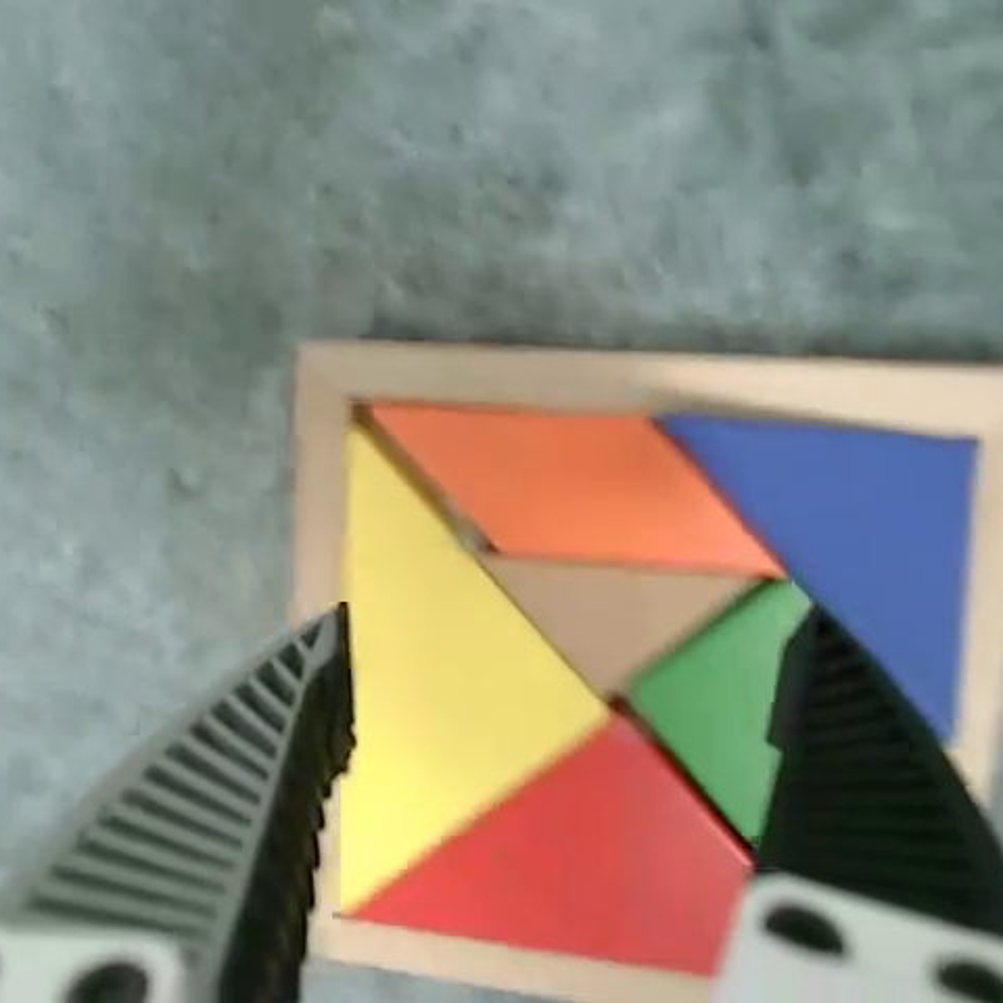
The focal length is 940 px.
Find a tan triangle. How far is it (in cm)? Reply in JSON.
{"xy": [609, 615], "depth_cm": 16.3}
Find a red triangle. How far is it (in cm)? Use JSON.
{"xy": [588, 849], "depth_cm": 17.2}
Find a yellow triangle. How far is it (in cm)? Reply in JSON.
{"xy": [431, 671], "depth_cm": 17.2}
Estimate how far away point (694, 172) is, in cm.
15.7
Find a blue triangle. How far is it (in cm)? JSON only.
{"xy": [857, 523], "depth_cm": 15.2}
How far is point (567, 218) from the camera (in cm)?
16.2
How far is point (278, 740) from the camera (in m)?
0.099
